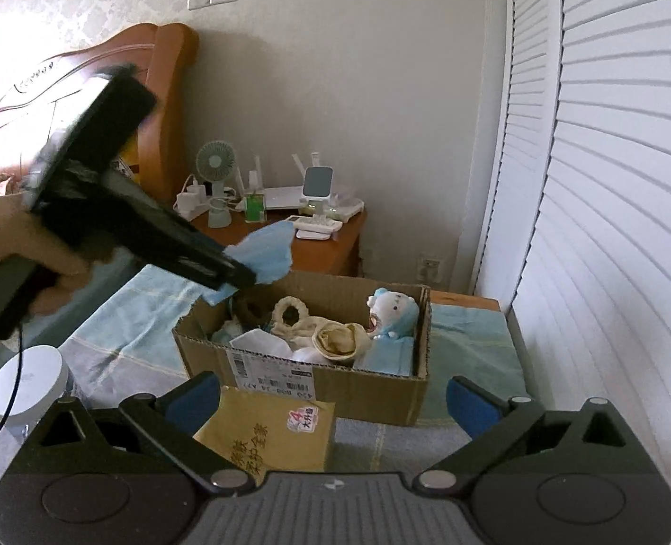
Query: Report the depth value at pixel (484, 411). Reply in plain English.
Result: The depth of pixel (484, 411) is 9.8 centimeters.
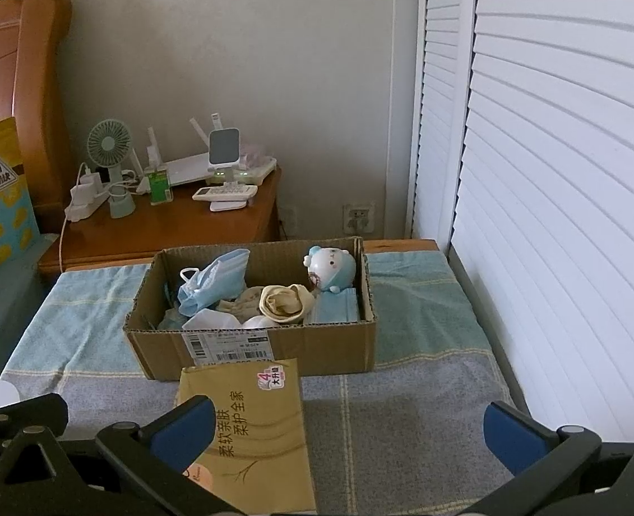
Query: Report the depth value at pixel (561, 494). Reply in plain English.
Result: The depth of pixel (561, 494) is 5.7 centimeters.
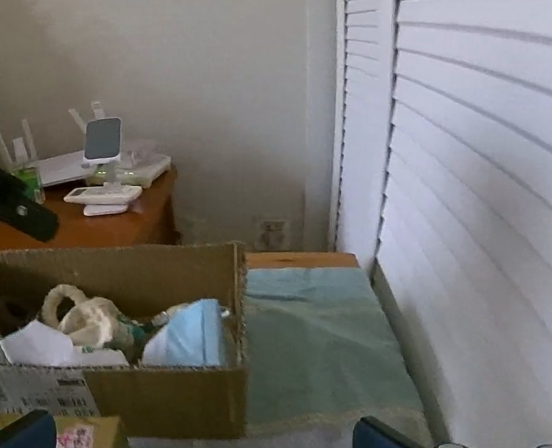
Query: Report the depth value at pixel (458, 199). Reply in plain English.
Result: The depth of pixel (458, 199) is 30.0 centimeters.
